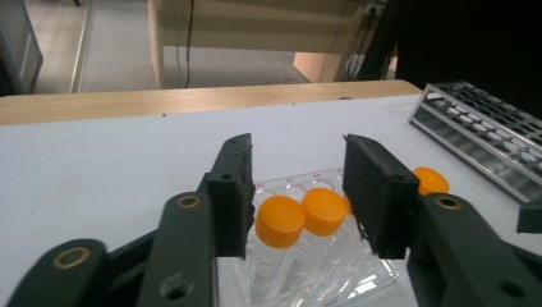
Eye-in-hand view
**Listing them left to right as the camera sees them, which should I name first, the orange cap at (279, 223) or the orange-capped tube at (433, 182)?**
the orange cap

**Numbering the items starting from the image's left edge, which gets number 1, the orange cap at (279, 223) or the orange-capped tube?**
the orange cap

